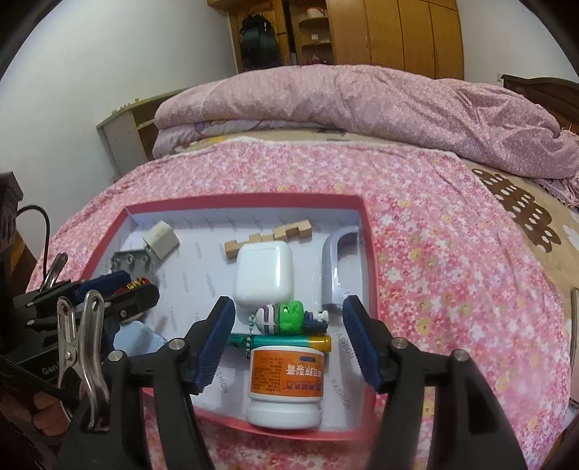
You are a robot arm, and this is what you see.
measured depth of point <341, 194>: 18 cm
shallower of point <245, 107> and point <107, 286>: point <107, 286>
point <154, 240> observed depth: 18 cm
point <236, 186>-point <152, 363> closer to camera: point <152, 363>
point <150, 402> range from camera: 11 cm
